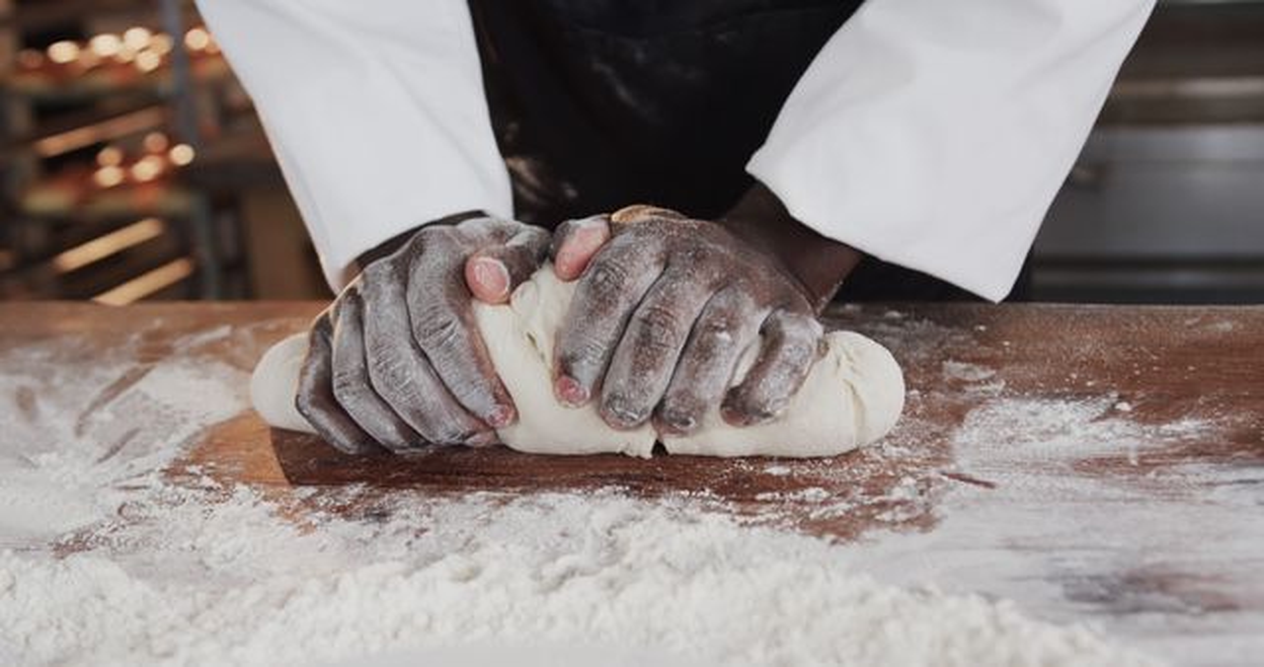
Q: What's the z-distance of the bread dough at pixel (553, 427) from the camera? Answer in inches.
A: The camera is 31.0 inches from the bread dough at pixel (553, 427).
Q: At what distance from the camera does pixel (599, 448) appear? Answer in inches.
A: I'd say 31.3 inches.
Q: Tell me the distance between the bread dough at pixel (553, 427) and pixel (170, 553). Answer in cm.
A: Around 14.9 centimeters.
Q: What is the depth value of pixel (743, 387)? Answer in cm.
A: Around 75.7 centimeters.
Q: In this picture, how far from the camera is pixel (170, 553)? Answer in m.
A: 0.740 meters from the camera.
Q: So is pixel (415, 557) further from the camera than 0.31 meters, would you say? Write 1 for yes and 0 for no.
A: 1
